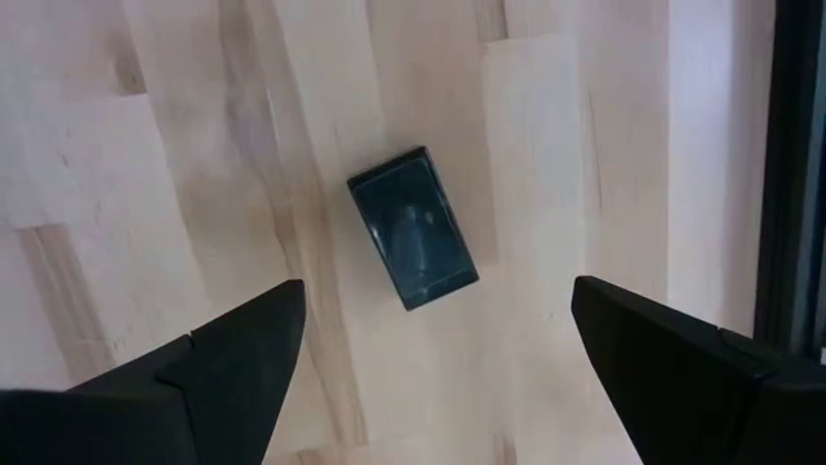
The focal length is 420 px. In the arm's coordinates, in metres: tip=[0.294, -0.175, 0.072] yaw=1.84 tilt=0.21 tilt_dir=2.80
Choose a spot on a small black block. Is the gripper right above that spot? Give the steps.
Small black block: at (413, 229)
Where the gripper would land: (418, 247)
Error right in the image: about -0.002 m
Error up in the image: about 0.008 m
Image right, in the arm's axes = (cos(yaw), sin(yaw)) = (cos(1.84), sin(1.84)) = (-0.266, 0.964)
Image up, in the arm's axes = (-sin(yaw), cos(yaw)) = (-0.964, -0.266)
Move = error right * image right + error up * image up = -0.002 * (-0.266, 0.964) + 0.008 * (-0.964, -0.266) = (-0.007, -0.004) m
Goal = tip + move = (0.294, -0.175) + (-0.007, -0.004) = (0.287, -0.179) m
Distance to move = sqrt((-0.007)^2 + (-0.004)^2) = 0.008 m
Lined up (within 0.02 m)? 0.008 < 0.02, so yes
